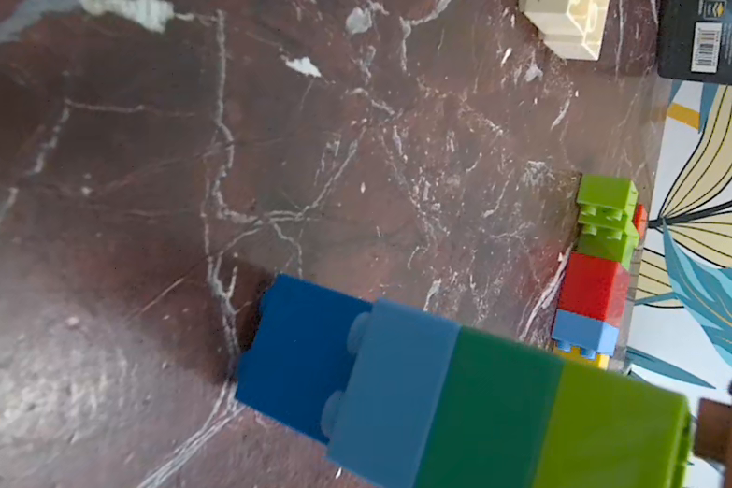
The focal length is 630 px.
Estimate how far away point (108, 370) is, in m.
0.130
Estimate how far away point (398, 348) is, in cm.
12.2
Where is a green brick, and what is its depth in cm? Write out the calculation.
Pixel: (502, 382)
Opposite edges: (432, 424), (540, 453)
Span in the image = √((540 - 432)² + (453 - 424)²) = 112 px
Real span ≈ 1.9 cm
Depth = focal length × real span / span in the image = 630 × 1.9 / 112 = 10.7 cm
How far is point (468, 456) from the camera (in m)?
0.110
